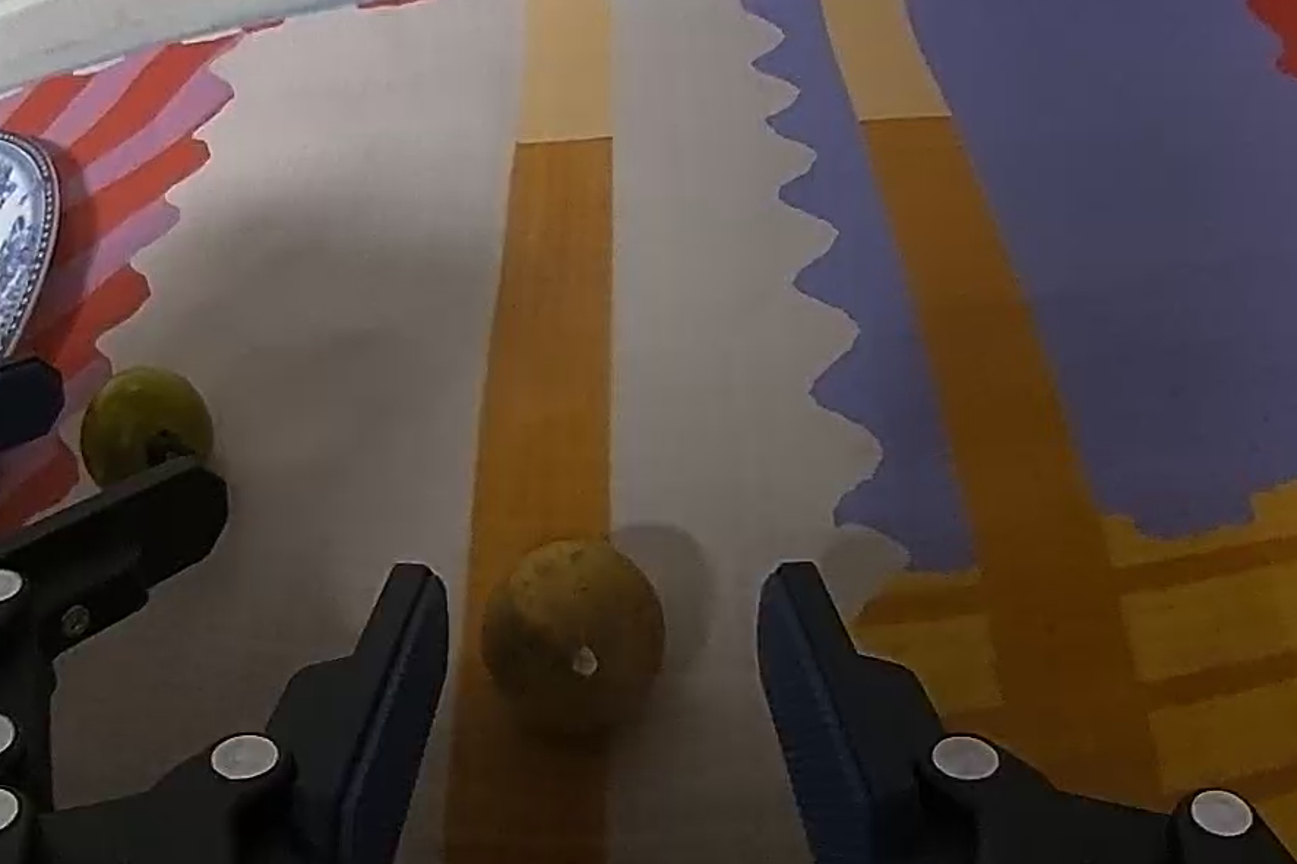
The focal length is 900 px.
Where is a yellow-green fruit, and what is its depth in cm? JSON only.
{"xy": [576, 616], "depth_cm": 12.1}
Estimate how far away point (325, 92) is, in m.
0.26
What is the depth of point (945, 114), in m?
0.22
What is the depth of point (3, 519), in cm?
17.1
